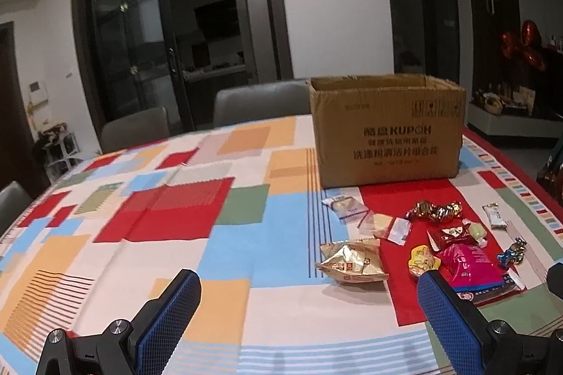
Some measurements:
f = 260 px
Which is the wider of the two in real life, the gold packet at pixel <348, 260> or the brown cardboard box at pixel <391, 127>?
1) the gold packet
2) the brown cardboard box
2
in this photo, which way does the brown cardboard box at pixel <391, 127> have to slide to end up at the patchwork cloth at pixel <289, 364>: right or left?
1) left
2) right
1
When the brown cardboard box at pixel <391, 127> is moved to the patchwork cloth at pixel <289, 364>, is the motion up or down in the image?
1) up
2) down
2
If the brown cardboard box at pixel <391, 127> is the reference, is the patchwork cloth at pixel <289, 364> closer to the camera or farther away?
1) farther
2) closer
2
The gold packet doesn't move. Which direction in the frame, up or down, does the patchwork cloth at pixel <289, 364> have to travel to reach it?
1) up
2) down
1
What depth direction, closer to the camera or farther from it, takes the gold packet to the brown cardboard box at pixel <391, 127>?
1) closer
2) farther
2
